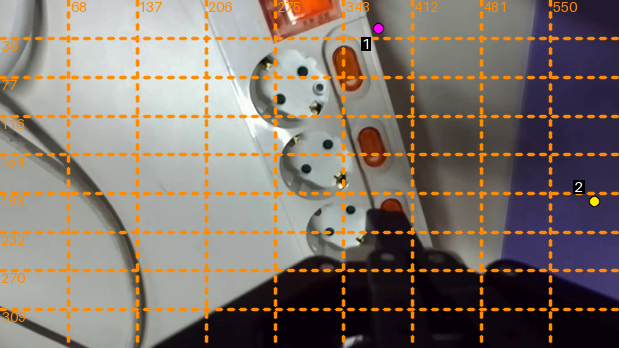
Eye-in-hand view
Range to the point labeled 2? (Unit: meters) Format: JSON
{"answer_m": 0.271}
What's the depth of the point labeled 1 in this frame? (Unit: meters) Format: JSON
{"answer_m": 0.246}
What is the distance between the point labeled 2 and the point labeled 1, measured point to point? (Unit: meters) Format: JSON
{"answer_m": 0.172}
